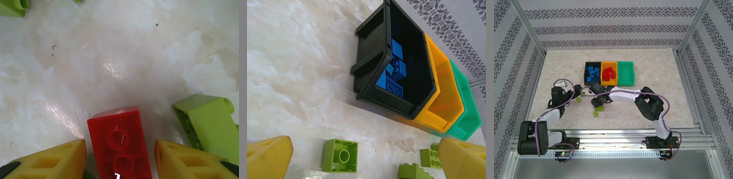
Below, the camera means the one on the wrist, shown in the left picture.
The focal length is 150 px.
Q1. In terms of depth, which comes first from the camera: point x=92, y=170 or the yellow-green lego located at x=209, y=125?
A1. The yellow-green lego located at x=209, y=125 is the nearer one.

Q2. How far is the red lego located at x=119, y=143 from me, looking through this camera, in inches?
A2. Around 3.5 inches.

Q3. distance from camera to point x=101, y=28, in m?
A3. Somewhere near 0.109 meters.

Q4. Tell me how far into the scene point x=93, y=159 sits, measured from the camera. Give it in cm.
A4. Depth: 11.3 centimeters.

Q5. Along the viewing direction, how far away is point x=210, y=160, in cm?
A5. The depth is 6.4 centimeters.

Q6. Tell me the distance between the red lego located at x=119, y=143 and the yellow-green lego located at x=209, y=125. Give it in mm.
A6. I get 50 millimeters.

